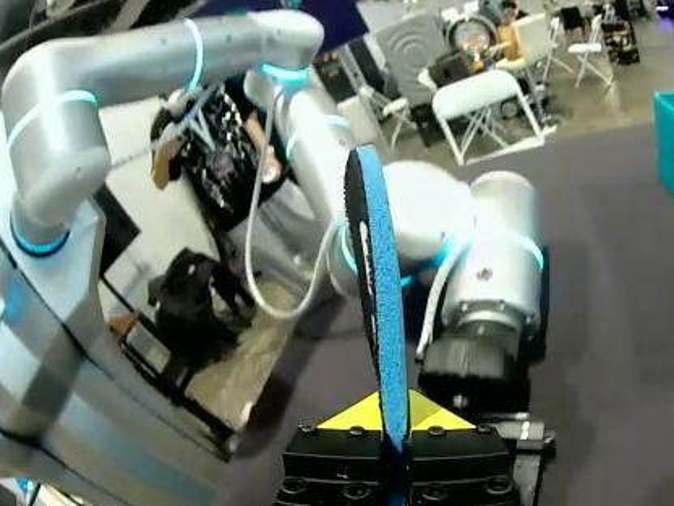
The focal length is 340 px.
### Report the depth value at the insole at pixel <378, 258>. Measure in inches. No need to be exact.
4 in

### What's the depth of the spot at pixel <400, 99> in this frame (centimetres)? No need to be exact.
340 cm

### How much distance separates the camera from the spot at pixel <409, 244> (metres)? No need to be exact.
0.32 m

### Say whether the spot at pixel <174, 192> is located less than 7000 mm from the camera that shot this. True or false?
true

